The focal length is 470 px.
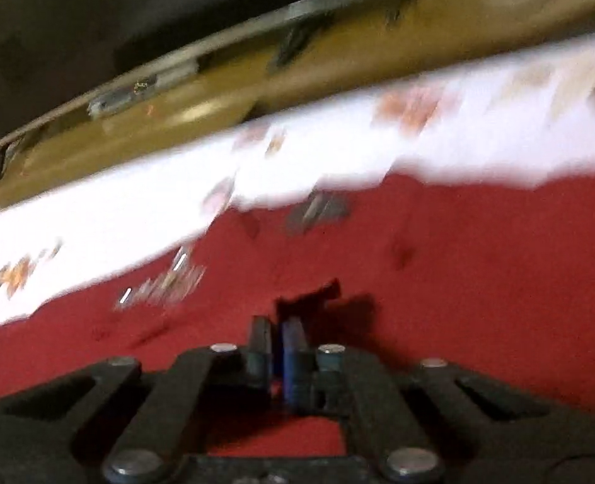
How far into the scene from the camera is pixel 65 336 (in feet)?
0.914

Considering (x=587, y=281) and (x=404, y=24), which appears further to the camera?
(x=404, y=24)

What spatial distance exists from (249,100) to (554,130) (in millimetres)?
521

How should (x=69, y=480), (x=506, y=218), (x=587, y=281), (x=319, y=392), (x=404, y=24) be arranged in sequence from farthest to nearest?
(x=404, y=24)
(x=506, y=218)
(x=587, y=281)
(x=319, y=392)
(x=69, y=480)

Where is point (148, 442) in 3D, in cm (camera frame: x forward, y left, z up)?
(6.2, 2.2, -3.0)

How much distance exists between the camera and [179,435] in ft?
0.212

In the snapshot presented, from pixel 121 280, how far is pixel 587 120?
350mm

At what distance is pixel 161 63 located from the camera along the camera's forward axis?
840mm

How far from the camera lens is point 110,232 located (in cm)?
38.6

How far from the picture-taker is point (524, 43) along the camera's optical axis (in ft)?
1.854

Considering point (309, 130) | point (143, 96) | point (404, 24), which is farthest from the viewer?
point (143, 96)

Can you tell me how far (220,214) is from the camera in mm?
323

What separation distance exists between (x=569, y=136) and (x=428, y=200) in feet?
0.374

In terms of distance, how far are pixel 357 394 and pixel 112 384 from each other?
1.78 inches

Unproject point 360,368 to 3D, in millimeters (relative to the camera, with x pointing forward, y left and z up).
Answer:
(94, -13, -26)

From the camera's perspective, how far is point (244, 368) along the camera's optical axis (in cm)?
10.3

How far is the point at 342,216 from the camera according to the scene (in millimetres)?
283

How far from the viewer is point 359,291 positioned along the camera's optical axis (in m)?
0.232

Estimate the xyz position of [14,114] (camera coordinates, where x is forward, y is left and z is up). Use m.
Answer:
(0.945, 0.680, 0.301)

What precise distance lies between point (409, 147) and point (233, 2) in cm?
58.6

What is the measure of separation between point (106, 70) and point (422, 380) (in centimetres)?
95.2

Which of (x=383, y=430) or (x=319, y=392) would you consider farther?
(x=319, y=392)

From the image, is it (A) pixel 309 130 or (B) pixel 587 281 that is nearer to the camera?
(B) pixel 587 281
